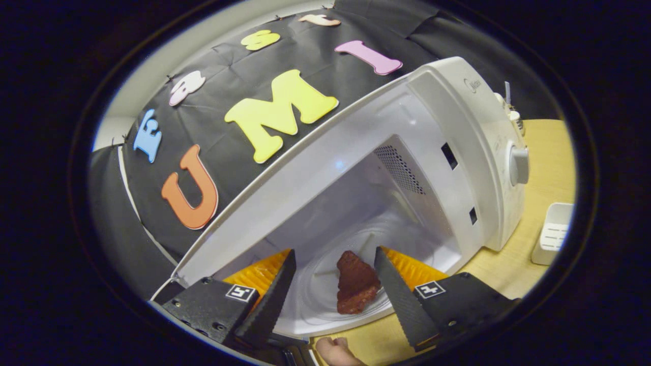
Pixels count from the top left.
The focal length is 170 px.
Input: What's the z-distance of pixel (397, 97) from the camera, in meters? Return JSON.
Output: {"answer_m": 0.090}
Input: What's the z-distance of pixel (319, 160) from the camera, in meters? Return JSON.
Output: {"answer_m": 0.096}
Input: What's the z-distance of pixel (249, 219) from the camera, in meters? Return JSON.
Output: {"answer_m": 0.097}
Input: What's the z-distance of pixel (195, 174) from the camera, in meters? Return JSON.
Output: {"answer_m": 0.461}
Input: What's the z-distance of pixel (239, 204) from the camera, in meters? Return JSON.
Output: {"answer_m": 0.095}
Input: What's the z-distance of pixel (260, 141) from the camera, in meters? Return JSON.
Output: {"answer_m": 0.496}
